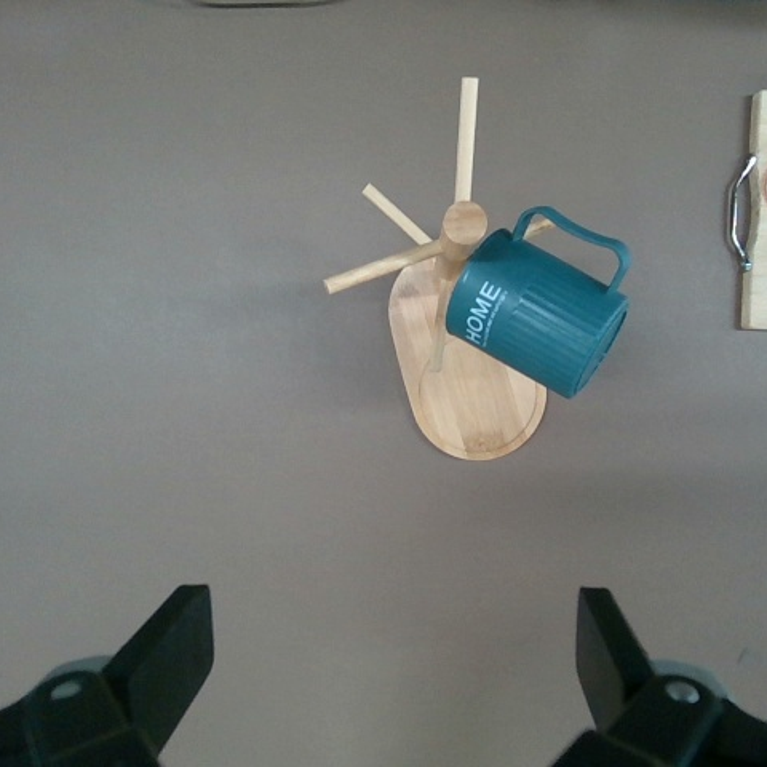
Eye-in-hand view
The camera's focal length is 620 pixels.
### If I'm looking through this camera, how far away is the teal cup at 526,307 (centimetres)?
38.2 centimeters

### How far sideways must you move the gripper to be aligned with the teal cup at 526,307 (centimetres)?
6.7 centimeters right

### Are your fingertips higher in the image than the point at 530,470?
no

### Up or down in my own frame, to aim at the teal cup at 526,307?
up

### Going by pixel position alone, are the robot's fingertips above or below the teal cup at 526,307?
below

